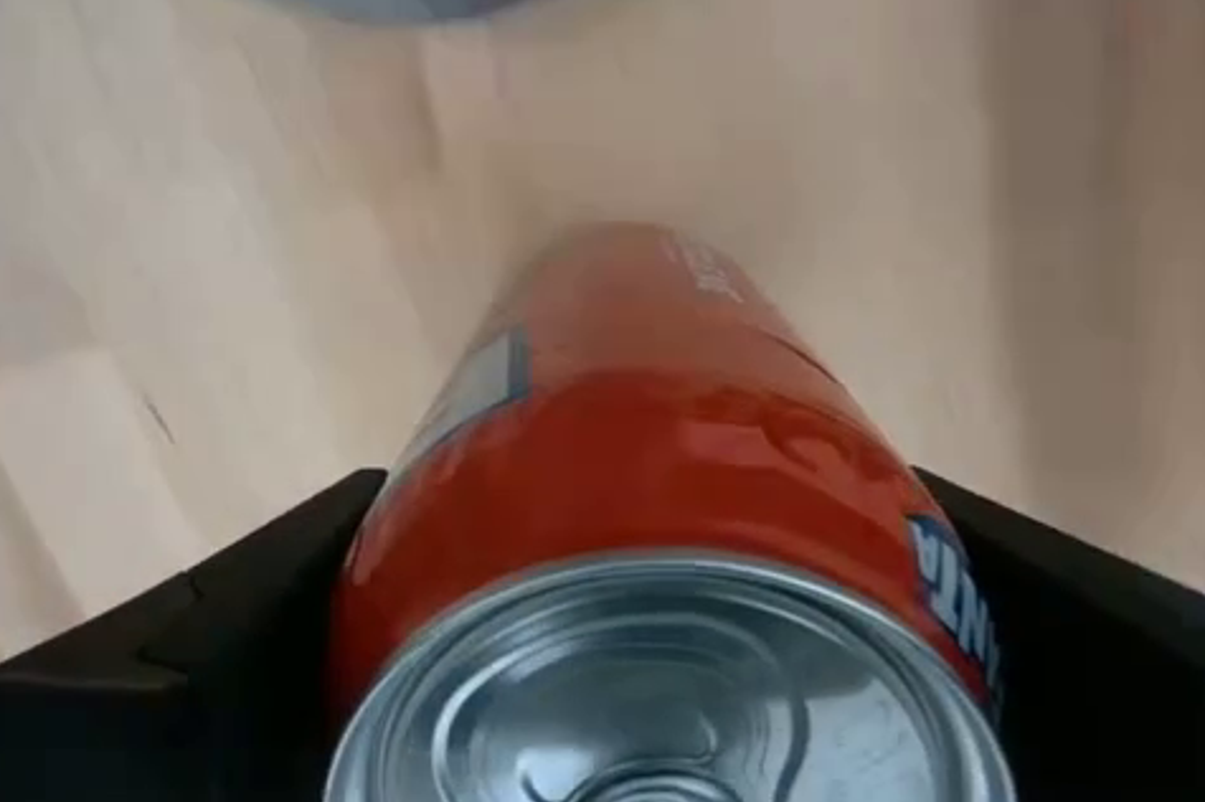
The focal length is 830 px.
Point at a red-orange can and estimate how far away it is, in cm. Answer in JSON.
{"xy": [660, 620], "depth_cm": 6.8}
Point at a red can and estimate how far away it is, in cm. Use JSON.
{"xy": [643, 427], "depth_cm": 7.4}
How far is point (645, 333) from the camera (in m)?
0.09
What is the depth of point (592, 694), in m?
0.07
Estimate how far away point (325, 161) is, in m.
0.17
